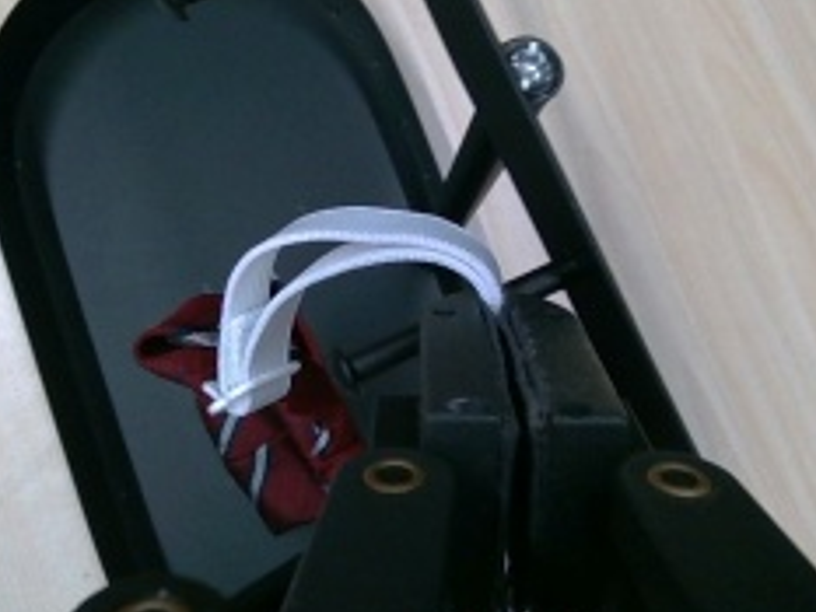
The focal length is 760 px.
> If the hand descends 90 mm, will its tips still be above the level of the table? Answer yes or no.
Yes.
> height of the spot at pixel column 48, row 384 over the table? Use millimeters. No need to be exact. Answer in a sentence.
Relative to the table, the height of the spot at pixel column 48, row 384 is 0 mm.
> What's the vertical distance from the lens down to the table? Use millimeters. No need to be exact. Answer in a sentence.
The lens's height over the table is 299 mm.
